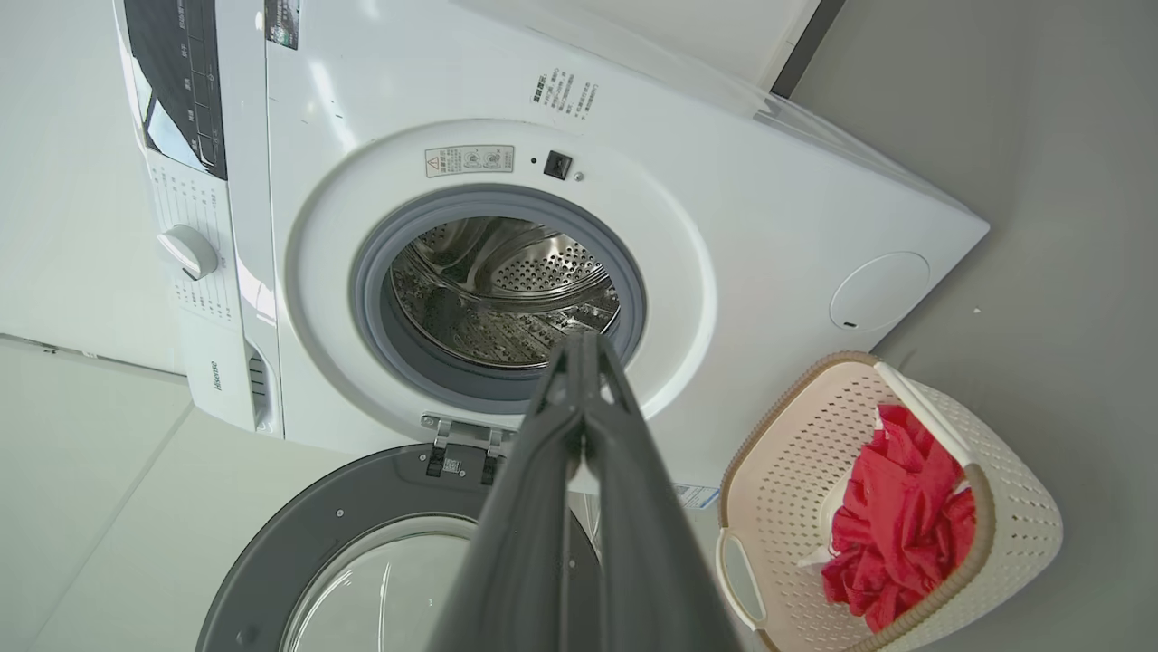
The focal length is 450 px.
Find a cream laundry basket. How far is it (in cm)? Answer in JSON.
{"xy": [793, 460], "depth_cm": 57.3}
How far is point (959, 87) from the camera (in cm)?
55.7
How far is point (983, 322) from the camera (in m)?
0.47
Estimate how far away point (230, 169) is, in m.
0.40
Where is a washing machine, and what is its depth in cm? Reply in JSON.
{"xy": [464, 179], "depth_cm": 42.2}
